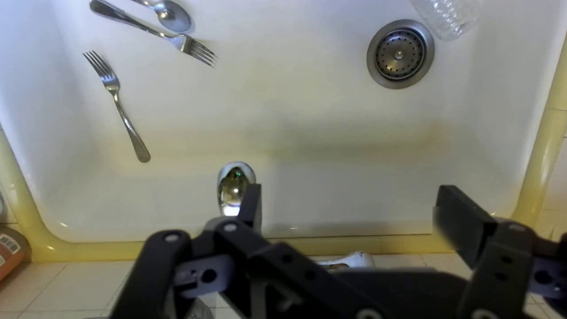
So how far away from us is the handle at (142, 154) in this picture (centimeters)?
It's about 62.5 cm away.
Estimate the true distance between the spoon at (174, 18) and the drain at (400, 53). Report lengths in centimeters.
About 37.7 cm, straight-line.
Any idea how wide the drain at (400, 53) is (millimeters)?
113 mm wide.
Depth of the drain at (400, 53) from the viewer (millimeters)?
That's 554 mm.
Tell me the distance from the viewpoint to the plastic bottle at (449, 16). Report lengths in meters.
I'd say 0.486 m.
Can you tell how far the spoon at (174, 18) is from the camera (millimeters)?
I'd say 514 mm.
